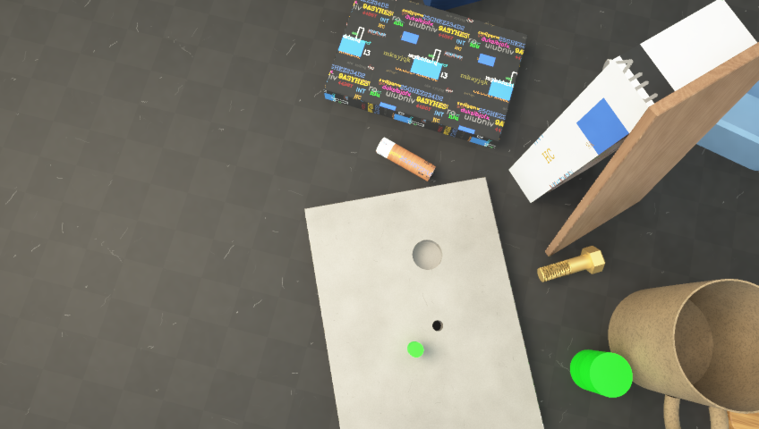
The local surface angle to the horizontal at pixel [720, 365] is 89 degrees.
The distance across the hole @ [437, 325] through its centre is 0.009 metres.
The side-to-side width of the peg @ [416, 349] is 0.011 metres.
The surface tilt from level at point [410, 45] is 0 degrees.
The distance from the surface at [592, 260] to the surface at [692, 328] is 0.096 metres.
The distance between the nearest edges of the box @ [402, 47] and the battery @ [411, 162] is 0.021 metres.
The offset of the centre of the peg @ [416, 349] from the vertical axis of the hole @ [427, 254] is 0.073 metres.
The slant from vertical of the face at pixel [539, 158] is 0 degrees.
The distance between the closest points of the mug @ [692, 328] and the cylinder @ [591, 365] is 0.005 metres.
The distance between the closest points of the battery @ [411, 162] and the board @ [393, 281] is 0.006 metres.
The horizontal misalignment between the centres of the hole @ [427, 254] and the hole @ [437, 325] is 0.056 metres.
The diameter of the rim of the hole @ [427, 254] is 0.024 metres.
